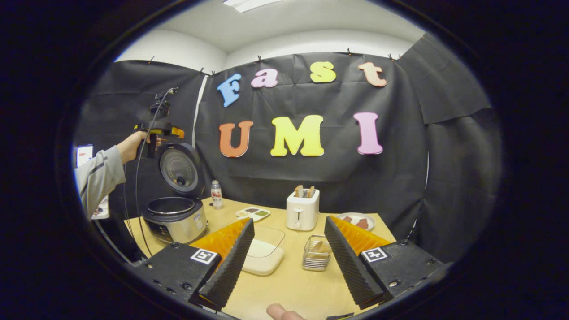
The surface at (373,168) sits 74 cm from the camera.
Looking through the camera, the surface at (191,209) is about 39 cm away.
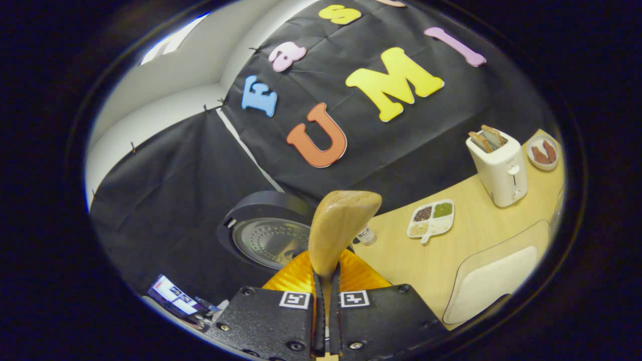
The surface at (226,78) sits 131 cm from the camera.
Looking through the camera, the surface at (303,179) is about 88 cm away.
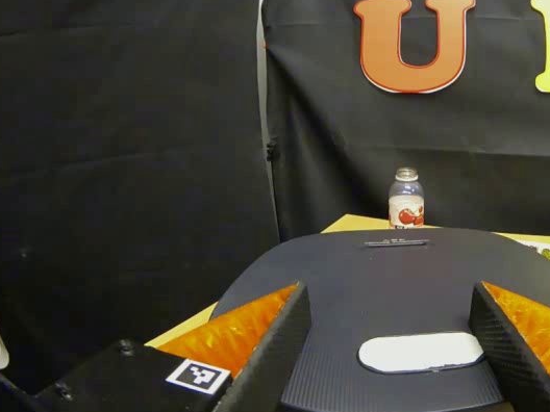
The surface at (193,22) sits 75 cm from the camera.
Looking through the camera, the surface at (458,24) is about 56 cm away.
